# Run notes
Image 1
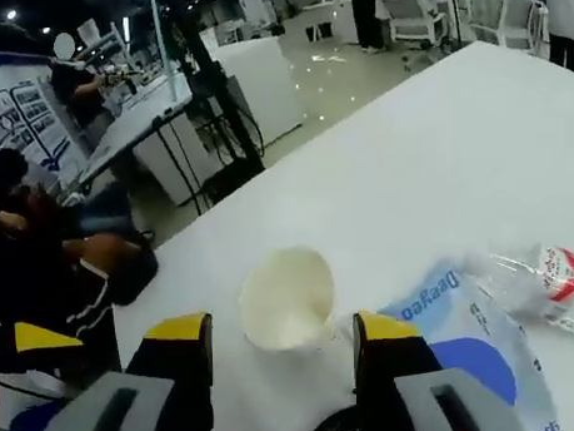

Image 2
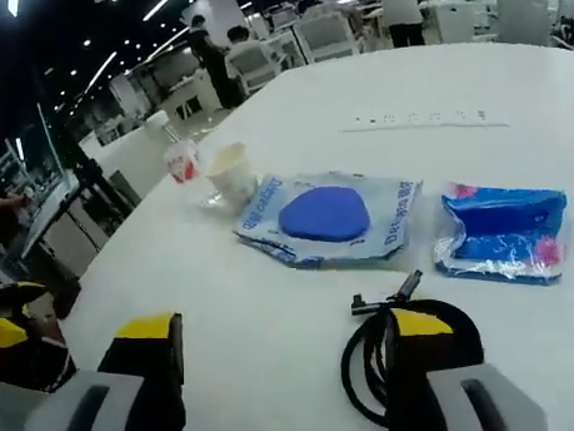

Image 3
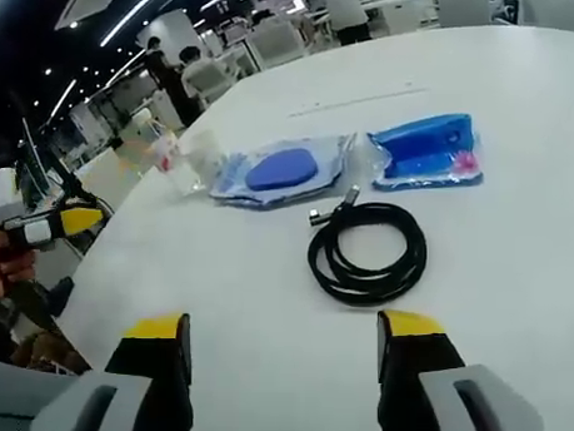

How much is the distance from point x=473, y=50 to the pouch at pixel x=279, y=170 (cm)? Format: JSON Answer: {"result_cm": 61.3}
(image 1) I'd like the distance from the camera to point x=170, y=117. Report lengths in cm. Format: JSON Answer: {"result_cm": 39.7}
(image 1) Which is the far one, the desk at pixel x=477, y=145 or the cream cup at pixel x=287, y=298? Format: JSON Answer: {"result": "desk"}
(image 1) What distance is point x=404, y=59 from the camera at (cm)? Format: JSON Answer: {"result_cm": 237.7}
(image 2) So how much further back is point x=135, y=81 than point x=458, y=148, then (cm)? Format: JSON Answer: {"result_cm": 405.4}
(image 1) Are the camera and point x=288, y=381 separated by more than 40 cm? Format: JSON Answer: {"result": false}
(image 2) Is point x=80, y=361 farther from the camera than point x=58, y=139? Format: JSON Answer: {"result": false}
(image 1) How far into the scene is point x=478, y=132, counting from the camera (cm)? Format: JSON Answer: {"result_cm": 30.7}
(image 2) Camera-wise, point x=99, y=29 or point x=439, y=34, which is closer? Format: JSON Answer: {"result": "point x=439, y=34"}
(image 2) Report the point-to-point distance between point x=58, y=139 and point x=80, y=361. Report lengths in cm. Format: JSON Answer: {"result_cm": 57.4}
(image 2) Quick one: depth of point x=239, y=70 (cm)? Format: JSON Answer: {"result_cm": 247.6}
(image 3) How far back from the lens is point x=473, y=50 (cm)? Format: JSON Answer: {"result_cm": 45.1}
